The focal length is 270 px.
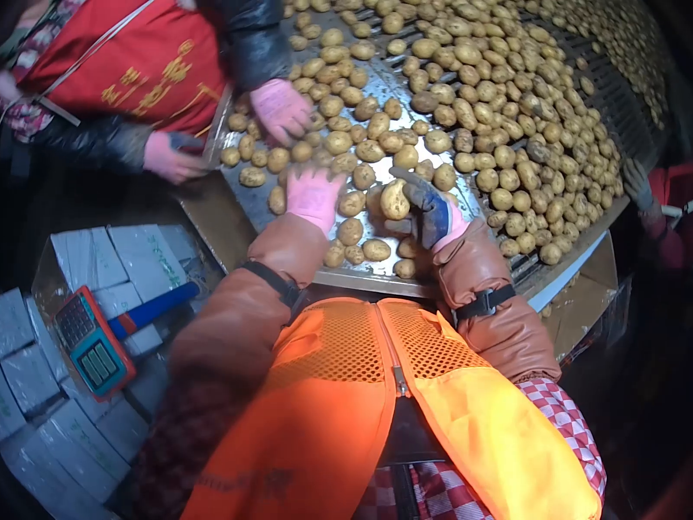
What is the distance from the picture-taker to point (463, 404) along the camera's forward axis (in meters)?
0.18

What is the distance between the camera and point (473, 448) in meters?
0.14

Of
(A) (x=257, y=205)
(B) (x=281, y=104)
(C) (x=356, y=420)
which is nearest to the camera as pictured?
(C) (x=356, y=420)

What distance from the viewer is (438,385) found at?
208 mm

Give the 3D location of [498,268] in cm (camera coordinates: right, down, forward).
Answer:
(21.7, 1.4, 33.6)

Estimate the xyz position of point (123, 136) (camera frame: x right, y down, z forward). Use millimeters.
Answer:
(-399, -219, 311)

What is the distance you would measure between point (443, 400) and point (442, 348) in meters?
0.09

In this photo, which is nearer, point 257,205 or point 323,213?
point 323,213

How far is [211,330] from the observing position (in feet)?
0.87

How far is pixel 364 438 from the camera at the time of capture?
158mm

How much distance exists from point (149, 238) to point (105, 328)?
0.63 metres

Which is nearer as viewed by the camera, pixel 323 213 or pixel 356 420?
pixel 356 420

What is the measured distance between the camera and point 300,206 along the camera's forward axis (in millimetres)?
427

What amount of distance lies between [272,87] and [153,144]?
244mm

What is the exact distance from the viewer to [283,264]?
35.6cm

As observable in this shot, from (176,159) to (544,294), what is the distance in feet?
2.68

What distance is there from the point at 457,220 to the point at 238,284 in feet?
1.03

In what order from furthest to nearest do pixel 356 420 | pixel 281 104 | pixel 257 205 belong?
pixel 257 205 → pixel 281 104 → pixel 356 420

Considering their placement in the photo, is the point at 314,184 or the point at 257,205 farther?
the point at 257,205

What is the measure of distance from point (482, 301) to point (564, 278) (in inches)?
14.12

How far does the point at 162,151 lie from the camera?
14.54 inches

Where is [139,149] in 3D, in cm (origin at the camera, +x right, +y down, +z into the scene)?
(-36.6, -19.4, 33.6)

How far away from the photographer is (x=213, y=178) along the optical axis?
2.649 ft
